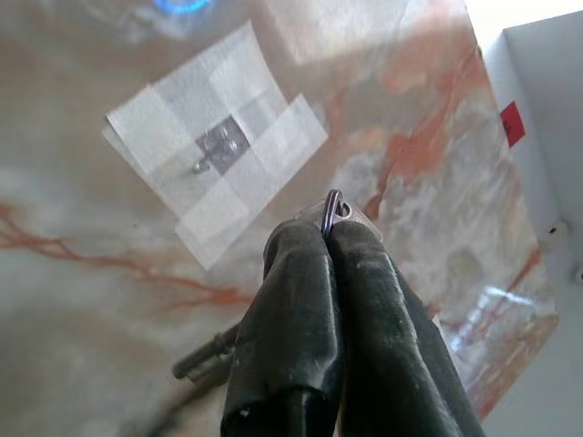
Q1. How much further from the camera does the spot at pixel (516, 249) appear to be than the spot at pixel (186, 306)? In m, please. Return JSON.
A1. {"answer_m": 0.224}

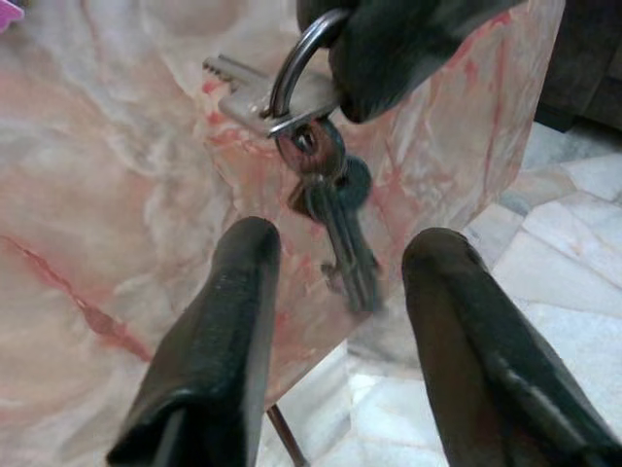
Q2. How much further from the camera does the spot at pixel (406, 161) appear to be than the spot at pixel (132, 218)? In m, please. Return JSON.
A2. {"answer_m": 0.203}

